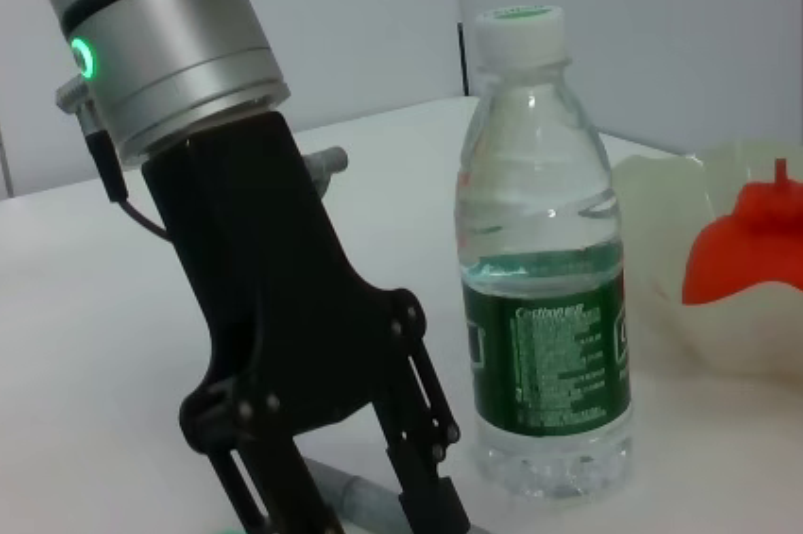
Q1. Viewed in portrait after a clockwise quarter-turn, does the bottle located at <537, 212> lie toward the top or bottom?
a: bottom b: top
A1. a

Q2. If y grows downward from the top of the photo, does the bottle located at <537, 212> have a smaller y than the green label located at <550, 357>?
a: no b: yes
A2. b

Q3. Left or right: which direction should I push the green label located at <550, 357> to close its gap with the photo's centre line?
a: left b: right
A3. a

